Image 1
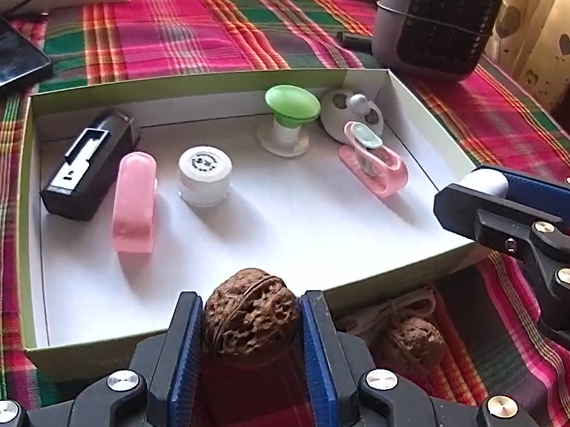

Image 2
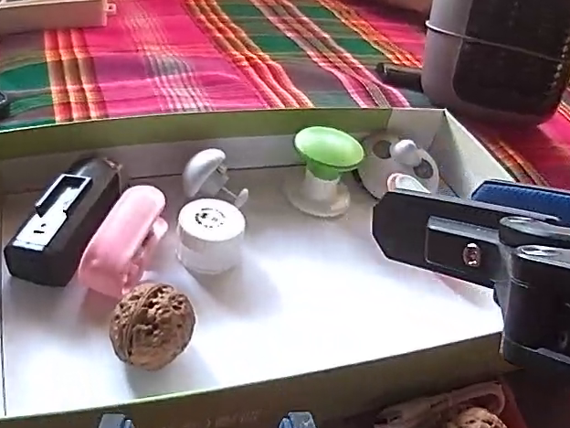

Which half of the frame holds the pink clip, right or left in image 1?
right
